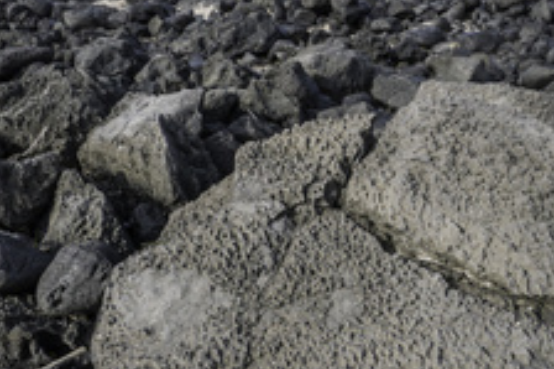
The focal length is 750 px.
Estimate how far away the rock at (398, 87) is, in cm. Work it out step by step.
Opposite edges: (369, 89), (417, 89)
True size ≈ 23.5 cm
Size in pixels = 417 − 369 = 48 px
Depth = focal length × true size / size in pixels = 750 × 23.5 / 48 = 367.2 cm
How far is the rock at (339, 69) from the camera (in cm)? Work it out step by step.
Opposite edges: (295, 62), (370, 62)
True size ≈ 37.7 cm
Size in pixels = 370 − 295 = 75 px
Depth = focal length × true size / size in pixels = 750 × 37.7 / 75 = 377.0 cm
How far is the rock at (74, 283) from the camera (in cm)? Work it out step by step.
Opposite edges: (39, 279), (108, 278)
True size ≈ 21.6 cm
Size in pixels = √((108 − 39)² + (279 − 278)²) = 69 px
Depth = focal length × true size / size in pixels = 750 × 21.6 / 69 = 234.8 cm
